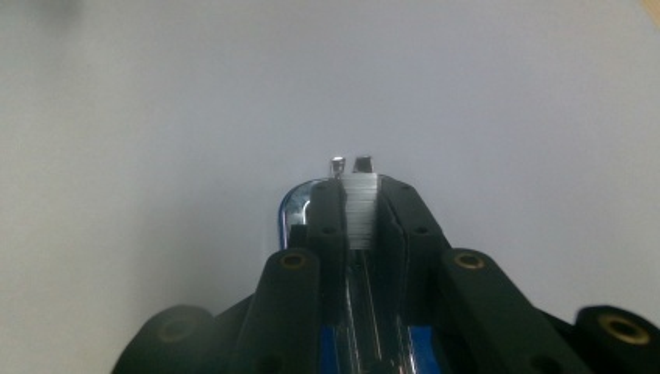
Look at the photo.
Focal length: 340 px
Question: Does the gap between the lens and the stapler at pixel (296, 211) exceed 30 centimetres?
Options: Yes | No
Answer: No

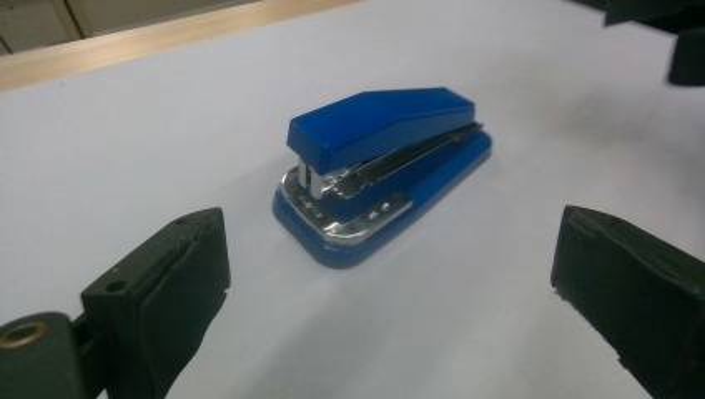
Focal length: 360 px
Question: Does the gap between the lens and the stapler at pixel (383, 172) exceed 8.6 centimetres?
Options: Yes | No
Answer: Yes

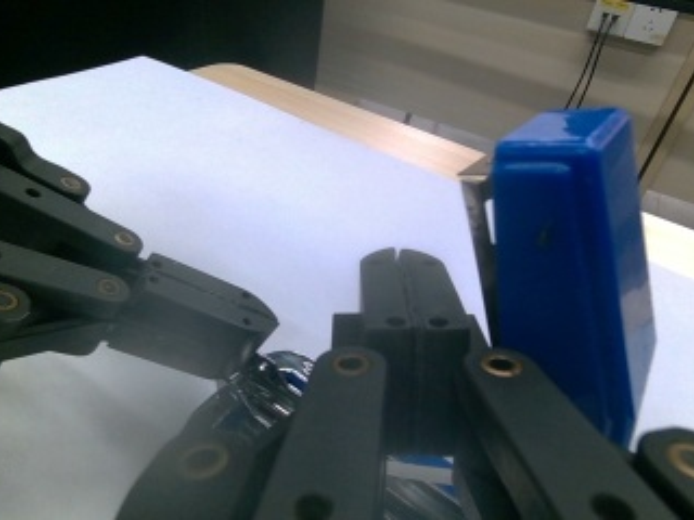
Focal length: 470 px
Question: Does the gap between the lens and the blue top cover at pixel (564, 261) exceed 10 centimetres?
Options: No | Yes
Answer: No

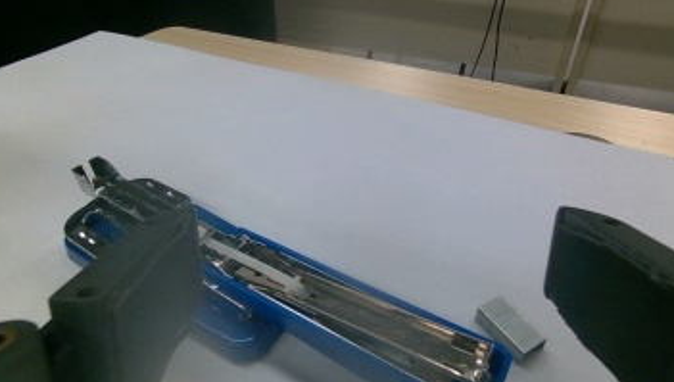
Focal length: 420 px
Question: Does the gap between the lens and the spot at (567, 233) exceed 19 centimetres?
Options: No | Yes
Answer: No

